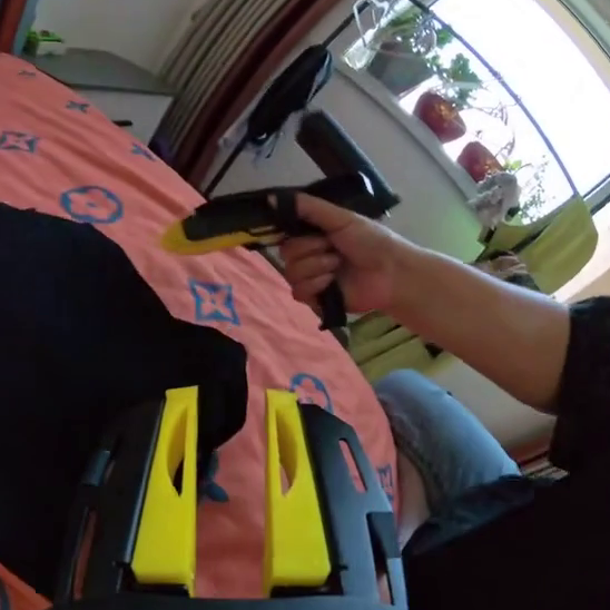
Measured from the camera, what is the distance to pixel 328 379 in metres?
0.416

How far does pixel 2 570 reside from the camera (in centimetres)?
7.0

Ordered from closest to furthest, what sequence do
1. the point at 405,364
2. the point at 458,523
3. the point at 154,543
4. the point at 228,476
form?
the point at 154,543 < the point at 228,476 < the point at 458,523 < the point at 405,364

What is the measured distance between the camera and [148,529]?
0.170ft

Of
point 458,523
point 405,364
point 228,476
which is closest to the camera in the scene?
point 228,476

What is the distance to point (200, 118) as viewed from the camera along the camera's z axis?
1269mm

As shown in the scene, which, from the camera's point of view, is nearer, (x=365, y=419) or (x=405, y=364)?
(x=365, y=419)

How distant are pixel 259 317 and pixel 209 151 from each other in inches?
49.12

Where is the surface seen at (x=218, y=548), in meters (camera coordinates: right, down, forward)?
(-0.056, 0.180, 0.180)

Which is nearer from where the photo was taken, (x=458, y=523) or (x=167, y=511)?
(x=167, y=511)

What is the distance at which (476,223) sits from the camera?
132.8cm

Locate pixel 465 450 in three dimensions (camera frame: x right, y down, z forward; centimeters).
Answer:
(28.2, 21.6, 46.2)

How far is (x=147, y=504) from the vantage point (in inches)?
2.29

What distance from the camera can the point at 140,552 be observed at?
46 mm

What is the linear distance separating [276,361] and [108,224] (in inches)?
9.68

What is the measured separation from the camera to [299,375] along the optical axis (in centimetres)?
37.4

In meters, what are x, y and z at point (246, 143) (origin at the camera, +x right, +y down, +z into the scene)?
(-0.176, -0.598, 1.088)

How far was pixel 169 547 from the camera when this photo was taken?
4.9cm

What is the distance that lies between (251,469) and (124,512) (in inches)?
8.34

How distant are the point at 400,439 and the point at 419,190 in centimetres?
115.8

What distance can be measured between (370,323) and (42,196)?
1.268 metres

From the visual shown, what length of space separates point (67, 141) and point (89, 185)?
11.5 centimetres
